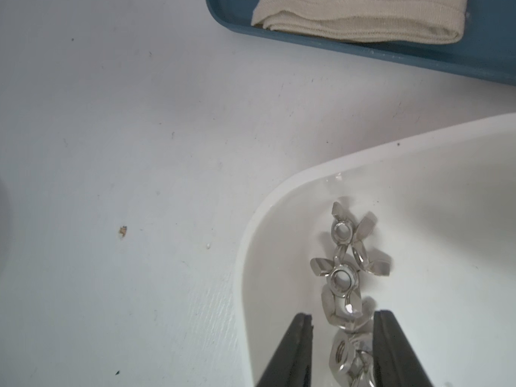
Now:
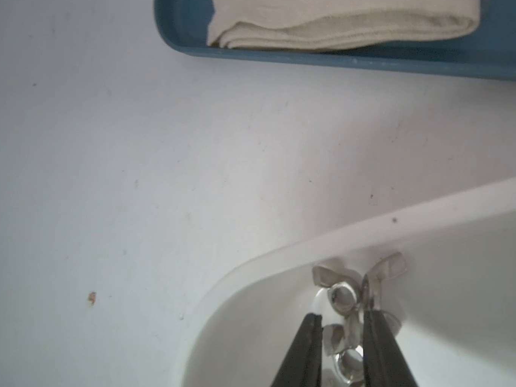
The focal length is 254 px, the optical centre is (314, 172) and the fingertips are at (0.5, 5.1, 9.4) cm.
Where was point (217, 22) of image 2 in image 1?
[263, 8]
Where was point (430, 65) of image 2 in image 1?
[426, 61]
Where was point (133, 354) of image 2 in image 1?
[159, 277]
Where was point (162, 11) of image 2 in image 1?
out of view
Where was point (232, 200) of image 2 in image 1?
[260, 153]
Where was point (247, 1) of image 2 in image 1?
out of view
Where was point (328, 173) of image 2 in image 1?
[341, 137]
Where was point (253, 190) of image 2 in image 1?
[278, 147]
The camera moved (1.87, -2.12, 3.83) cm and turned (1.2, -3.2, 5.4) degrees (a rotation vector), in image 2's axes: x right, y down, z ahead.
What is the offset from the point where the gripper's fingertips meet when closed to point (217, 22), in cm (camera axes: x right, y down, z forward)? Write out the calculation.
Same point in image 1: (263, 8)
Lens distortion: small
Without the rotation = (263, 8) rotated by (-1.2, 3.2, -5.4) degrees = (264, 22)
Parallax in x = 264 - 217 = 47 px
Pixels from centre = 264 - 314 = -50 px
Depth = (focal length * move right - pixels from centre * move ahead) / parallax = (254 * 1.87 - (-50) * 3.83) / 47 = (474.98 - (-191.5)) / 47 = 666.48 / 47 = 14.2 cm
Right of the camera ≈ -5.5 cm
Down from the camera ≈ -7.9 cm
Offset = (right, down, depth) - fingertips = (-5.5, -7.9, 14.2) - (0.5, 5.1, 9.4) = (-6.0, -13.0, 4.8) cm
Between the fingers? no
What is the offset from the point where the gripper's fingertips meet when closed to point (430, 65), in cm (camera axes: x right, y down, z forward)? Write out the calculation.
Same point in image 1: (426, 61)
Lens distortion: small, but non-square pixels can throw off triangulation
Depth by eye ≈ 10.3 cm
Right of the camera ≈ 4.7 cm
Down from the camera ≈ -4.1 cm
Offset = (right, down, depth) - fingertips = (4.7, -4.1, 10.3) - (0.5, 5.1, 9.4) = (4.2, -9.2, 0.9) cm
Between the fingers? no
